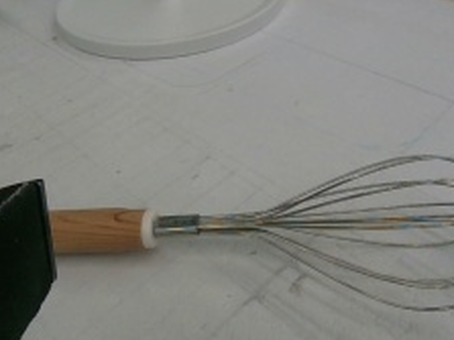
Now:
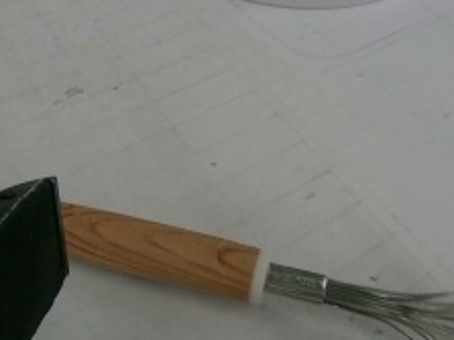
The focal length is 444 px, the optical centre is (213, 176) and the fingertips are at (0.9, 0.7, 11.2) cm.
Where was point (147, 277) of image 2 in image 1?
[65, 250]
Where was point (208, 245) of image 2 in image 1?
[107, 212]
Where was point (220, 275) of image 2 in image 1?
[117, 229]
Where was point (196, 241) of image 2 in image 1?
[97, 211]
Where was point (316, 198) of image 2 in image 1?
[200, 177]
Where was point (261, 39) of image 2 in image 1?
[151, 83]
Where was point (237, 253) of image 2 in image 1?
[129, 213]
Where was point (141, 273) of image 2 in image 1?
[60, 247]
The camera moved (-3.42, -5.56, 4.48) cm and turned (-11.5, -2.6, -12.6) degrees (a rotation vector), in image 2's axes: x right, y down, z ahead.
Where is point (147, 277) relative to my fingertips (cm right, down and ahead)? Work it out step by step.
Match in image 1: (65, 250)
Lens distortion: small
Without the rotation = (65, 250) rotated by (11.5, 2.6, 12.6) degrees = (85, 129)
Disparity in y = 129 - 277 = -148 px
Pixels from centre = 129 - 176 = -47 px
Depth = (focal length × move down - pixels from centre × move ahead) / disparity = (444 × (-5.56) - (-47) × 4.48) / (-148) = (-2468.64 - (-210.56)) / (-148) = -2258.08 / (-148) = 15.3 cm
Right of the camera = (x - centre x) × depth / focal length = (147 - 213) × 15.3 / 444 = -2.3 cm
Down from the camera = (y - centre y) × depth / focal length = (277 - 176) × 15.3 / 444 = 3.5 cm
From the fingertips = (right, down, depth) - fingertips = (-2.3, 3.5, 15.3) - (0.9, 0.7, 11.2) = (-3.2, 2.8, 4.1) cm
Between the fingers? no
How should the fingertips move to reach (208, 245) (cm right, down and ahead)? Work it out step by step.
Match in image 1: (107, 212)
Lens distortion: small
Without the rotation = (107, 212) rotated by (11.5, 2.6, 12.6) degrees = (132, 101)
Disparity in y = 101 - 245 = -144 px
Pixels from centre = 101 - 176 = -75 px
Depth = (focal length × move down - pixels from centre × move ahead) / disparity = (444 × (-5.56) - (-75) × 4.48) / (-144) = (-2468.64 - (-336)) / (-144) = -2132.64 / (-144) = 14.8 cm
Right of the camera = (x - centre x) × depth / focal length = (208 - 213) × 14.8 / 444 = -0.2 cm
Down from the camera = (y - centre y) × depth / focal length = (245 - 176) × 14.8 / 444 = 2.3 cm
From the fingertips = (right, down, depth) - fingertips = (-0.2, 2.3, 14.8) - (0.9, 0.7, 11.2) = (-1.1, 1.6, 3.6) cm
Between the fingers? no
